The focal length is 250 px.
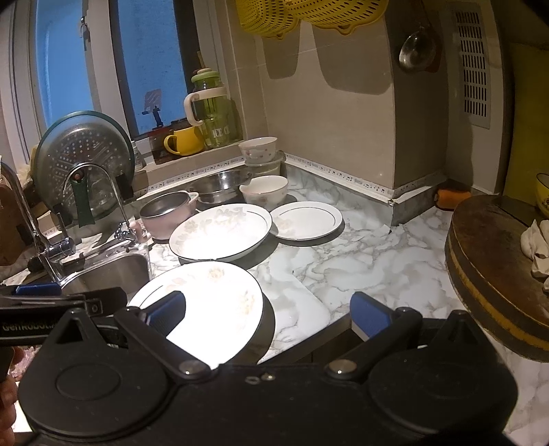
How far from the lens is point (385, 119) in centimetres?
39.3

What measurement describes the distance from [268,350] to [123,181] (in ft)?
1.943

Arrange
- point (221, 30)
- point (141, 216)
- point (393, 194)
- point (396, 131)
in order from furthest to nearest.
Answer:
point (221, 30)
point (141, 216)
point (393, 194)
point (396, 131)

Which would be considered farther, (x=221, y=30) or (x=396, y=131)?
(x=221, y=30)

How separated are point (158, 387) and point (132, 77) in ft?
2.914

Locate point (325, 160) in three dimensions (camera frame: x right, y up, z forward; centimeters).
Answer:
(14.0, 18.1, 60.7)

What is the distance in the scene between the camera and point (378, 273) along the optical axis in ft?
1.232

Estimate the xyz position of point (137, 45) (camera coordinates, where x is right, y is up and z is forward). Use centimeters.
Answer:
(-42.5, 60.9, 57.6)

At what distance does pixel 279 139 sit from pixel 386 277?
0.563 metres

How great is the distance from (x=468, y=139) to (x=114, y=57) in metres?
1.030

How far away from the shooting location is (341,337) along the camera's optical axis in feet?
1.052

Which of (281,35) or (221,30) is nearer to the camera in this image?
(281,35)

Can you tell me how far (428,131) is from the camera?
0.434m

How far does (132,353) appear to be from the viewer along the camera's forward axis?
0.181 ft

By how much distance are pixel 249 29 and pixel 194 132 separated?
0.348 meters

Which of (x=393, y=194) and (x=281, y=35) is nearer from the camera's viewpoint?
(x=393, y=194)

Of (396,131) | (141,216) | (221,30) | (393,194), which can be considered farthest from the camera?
(221,30)

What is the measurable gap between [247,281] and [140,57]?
78.3 centimetres

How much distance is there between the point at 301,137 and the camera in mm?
661

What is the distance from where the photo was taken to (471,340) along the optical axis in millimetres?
62

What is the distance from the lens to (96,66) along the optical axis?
1.771 feet

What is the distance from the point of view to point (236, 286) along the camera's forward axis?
1.213ft

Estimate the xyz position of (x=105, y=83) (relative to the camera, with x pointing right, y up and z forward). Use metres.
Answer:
(-0.519, 0.474, 0.581)
